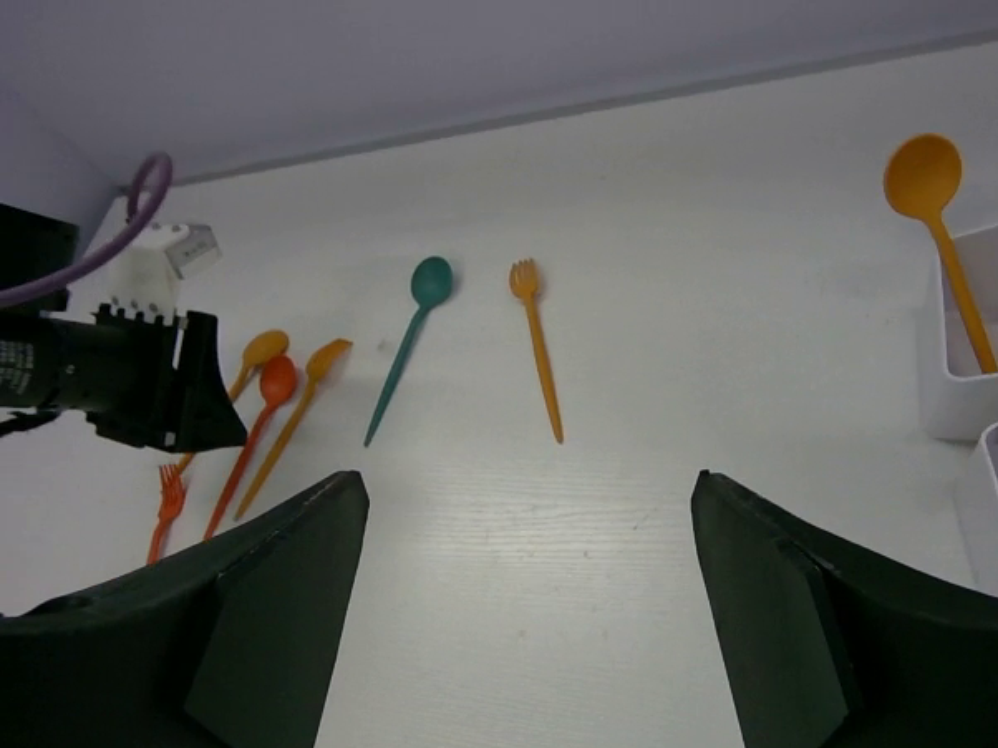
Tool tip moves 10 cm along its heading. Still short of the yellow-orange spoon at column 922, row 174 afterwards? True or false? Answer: true
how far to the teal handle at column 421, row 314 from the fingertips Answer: Estimated at 428 mm.
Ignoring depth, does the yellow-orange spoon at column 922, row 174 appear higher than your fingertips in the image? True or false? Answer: True.
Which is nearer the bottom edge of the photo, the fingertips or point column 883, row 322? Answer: The fingertips are nearer the bottom of the photo than point column 883, row 322.
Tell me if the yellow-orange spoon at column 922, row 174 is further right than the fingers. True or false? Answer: true
